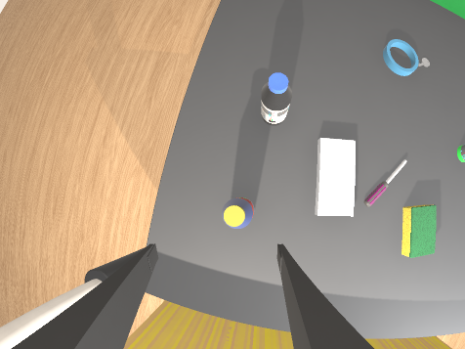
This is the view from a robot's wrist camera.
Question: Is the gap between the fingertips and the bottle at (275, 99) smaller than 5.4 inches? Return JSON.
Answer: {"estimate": false}

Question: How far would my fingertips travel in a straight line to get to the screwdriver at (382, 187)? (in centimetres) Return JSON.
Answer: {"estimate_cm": 43.6}

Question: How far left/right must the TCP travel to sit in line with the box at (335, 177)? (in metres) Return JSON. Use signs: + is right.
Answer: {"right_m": 0.193}

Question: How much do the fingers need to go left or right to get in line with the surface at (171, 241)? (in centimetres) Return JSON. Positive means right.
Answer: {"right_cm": -13.5}

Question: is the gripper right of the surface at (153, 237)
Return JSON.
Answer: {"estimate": true}

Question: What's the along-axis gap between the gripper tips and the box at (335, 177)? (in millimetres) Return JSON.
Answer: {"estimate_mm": 315}

